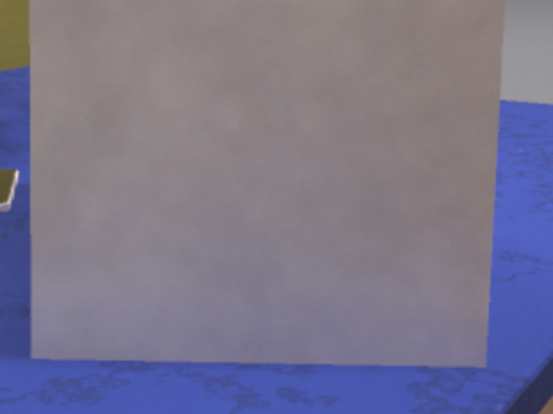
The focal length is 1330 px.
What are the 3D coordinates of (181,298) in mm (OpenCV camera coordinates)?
(-54, 52, 760)

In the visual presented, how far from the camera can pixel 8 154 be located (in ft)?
4.471

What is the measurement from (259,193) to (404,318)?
0.360 ft

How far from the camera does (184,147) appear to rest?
2.430ft

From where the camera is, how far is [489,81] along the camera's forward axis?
74.1 cm

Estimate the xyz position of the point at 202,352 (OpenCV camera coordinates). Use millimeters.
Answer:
(-42, 83, 768)

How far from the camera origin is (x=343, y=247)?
0.758 metres

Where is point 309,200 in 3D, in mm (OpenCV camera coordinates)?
(18, -4, 751)

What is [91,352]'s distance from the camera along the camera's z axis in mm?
765

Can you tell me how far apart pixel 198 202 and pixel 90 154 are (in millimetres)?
67

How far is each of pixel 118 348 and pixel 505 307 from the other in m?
0.272

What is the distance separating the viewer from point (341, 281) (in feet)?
2.501

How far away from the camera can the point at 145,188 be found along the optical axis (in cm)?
74.5

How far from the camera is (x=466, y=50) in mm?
736

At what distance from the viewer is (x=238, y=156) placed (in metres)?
0.743
